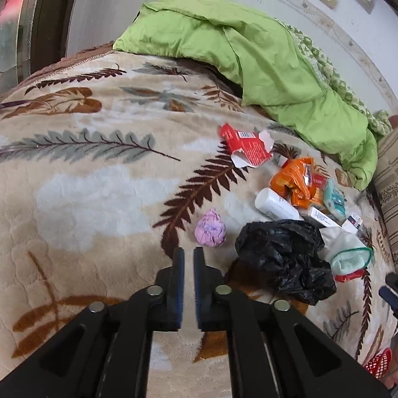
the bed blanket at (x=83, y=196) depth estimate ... 14.4 cm
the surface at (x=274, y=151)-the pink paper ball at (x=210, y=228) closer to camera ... the pink paper ball at (x=210, y=228)
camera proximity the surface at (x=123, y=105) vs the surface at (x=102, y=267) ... the surface at (x=102, y=267)
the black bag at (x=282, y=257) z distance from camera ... 12.4 cm
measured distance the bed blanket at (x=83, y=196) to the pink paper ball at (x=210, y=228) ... 12.0 cm
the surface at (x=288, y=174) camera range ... 22.8 cm
